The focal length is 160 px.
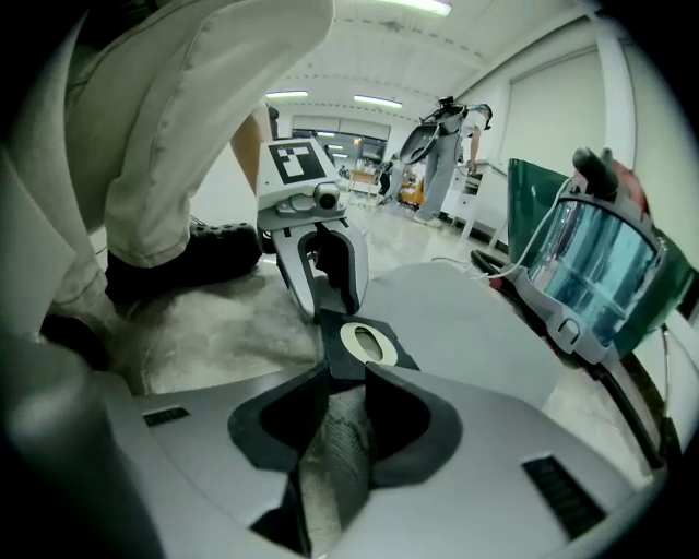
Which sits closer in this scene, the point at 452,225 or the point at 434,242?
the point at 434,242

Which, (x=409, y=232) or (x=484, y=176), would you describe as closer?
(x=409, y=232)

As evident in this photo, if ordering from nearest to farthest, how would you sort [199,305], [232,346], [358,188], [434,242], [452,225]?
1. [232,346]
2. [199,305]
3. [434,242]
4. [452,225]
5. [358,188]

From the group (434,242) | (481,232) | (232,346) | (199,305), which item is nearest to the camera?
(232,346)

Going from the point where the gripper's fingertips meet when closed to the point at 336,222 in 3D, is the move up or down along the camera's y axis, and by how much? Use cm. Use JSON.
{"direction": "up", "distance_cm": 12.7}

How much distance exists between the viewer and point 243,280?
24.4 centimetres

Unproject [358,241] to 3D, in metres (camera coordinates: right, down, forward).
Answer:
(0.012, -0.050, 0.194)

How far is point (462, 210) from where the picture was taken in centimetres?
147.0

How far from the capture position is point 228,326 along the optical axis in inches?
6.60

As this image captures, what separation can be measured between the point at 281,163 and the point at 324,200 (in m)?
0.061

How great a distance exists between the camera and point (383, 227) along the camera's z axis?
801 millimetres

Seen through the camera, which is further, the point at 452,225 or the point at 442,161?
the point at 452,225

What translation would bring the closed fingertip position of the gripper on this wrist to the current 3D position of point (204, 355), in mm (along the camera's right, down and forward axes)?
(-142, 21, 25)

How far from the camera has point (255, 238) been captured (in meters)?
0.253

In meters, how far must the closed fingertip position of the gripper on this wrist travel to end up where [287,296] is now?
0.153

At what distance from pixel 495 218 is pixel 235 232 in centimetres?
207.1

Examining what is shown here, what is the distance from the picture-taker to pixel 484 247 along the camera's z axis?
119.5cm

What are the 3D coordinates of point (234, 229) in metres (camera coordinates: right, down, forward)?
(-0.183, -0.087, 0.228)

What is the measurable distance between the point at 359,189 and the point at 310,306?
369.0 cm

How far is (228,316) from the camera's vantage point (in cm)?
18.0

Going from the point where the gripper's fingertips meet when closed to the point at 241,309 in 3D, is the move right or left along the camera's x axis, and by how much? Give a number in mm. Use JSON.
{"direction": "left", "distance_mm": 133}

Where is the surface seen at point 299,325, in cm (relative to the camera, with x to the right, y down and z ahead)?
(-5.8, 5.0, 19.0)

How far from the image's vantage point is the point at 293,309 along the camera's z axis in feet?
0.693

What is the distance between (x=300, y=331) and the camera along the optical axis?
18.4cm

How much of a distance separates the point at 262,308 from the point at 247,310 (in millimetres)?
20

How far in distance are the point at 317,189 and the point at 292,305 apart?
0.486 feet

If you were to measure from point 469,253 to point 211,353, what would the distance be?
3.398 feet
